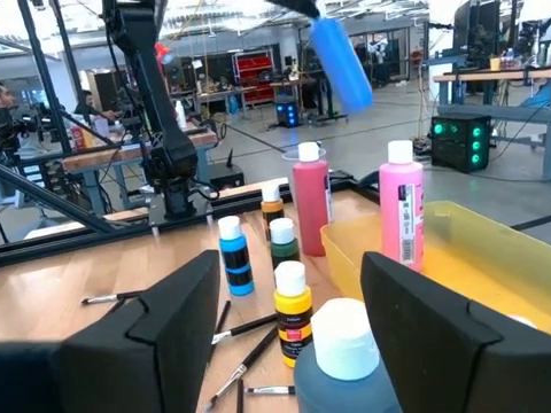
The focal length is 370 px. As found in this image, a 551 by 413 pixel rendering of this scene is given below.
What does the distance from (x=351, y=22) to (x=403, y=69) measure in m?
1.010

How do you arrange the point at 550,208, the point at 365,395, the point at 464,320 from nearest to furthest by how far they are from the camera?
the point at 464,320 < the point at 365,395 < the point at 550,208

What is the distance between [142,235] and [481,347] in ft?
2.350

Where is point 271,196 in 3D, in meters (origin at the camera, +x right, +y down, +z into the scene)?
(-0.007, -0.015, 0.570)

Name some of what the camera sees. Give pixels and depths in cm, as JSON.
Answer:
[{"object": "purple squeeze bottle", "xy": [340, 63], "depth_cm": 52.3}, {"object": "yellow tray", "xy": [491, 270], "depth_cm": 44.7}, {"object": "counter", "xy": [67, 310], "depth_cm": 49.6}]

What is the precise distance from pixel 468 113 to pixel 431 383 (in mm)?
3913

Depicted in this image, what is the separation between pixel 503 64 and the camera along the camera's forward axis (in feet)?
10.569

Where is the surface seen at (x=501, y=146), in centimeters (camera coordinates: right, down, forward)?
(229.2, -61.4, 386.7)

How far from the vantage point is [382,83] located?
541.1 centimetres

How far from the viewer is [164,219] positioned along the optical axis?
0.732 meters

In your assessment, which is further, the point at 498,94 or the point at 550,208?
the point at 498,94

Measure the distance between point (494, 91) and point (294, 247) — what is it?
3918 millimetres

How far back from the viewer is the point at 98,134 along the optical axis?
1990mm

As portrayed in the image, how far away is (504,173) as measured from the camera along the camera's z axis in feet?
10.653

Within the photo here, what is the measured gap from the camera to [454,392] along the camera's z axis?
0.218ft

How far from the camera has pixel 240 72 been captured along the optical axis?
5.194 meters

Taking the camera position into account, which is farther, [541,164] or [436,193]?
[541,164]

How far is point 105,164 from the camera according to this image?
1.812m
